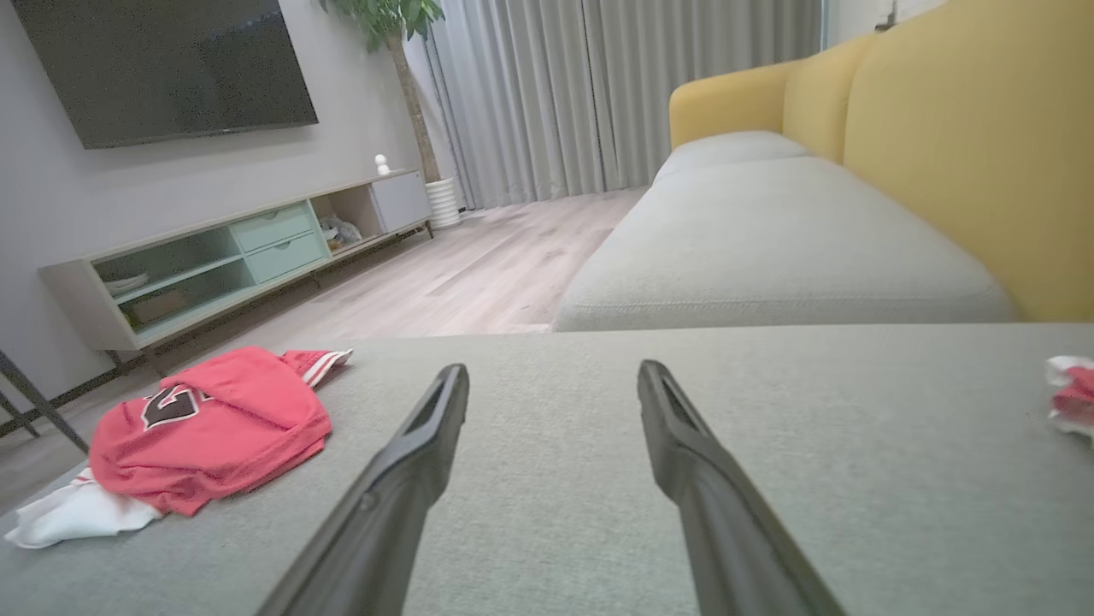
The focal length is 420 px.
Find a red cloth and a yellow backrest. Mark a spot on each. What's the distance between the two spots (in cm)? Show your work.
Red cloth: at (191, 443), depth ≈ 32.2 cm
Yellow backrest: at (970, 108), depth ≈ 59.4 cm
Difference in the image plane ≈ 100.6 cm
Depth difference = 59.4 - 32.2 = 27.2 cm
Total distance = √(difference in the image plane² + depth difference²) = √(100.6² + 27.2²) = 104.2 cm
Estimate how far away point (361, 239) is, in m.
2.659
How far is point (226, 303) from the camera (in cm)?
179.4
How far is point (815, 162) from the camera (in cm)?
115.0
